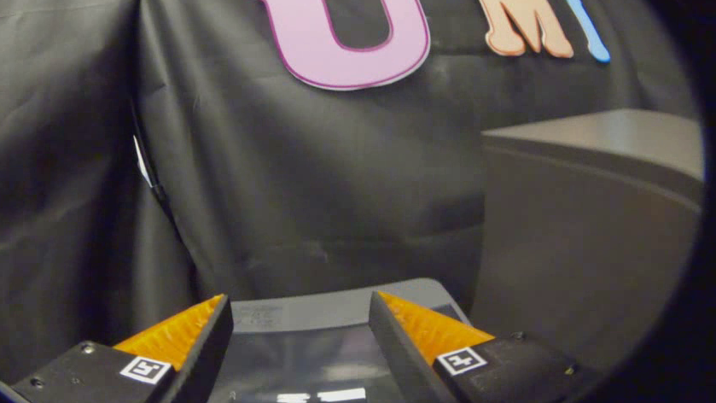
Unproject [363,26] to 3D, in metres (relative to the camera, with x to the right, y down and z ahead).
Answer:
(0.021, -0.277, 0.319)

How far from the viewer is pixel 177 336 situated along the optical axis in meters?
0.08

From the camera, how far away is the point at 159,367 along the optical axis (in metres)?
0.06

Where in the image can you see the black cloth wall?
(91, 123)

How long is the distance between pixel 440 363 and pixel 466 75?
40.6 cm

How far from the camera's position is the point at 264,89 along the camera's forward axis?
0.33m

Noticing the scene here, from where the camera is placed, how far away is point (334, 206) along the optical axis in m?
0.38

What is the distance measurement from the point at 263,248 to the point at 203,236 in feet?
0.31

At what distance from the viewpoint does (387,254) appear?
40.3 cm

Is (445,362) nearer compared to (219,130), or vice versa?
(445,362)

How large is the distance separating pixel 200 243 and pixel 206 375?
0.34 metres

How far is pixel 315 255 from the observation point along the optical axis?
0.40 m

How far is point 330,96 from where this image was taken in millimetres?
345

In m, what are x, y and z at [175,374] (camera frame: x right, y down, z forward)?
(-0.054, 0.068, 0.059)

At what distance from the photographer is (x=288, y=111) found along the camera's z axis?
0.34m

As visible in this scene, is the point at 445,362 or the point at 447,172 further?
the point at 447,172

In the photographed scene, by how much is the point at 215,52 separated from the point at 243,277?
0.39m

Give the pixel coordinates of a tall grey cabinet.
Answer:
(586, 234)

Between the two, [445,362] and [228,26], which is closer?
[445,362]
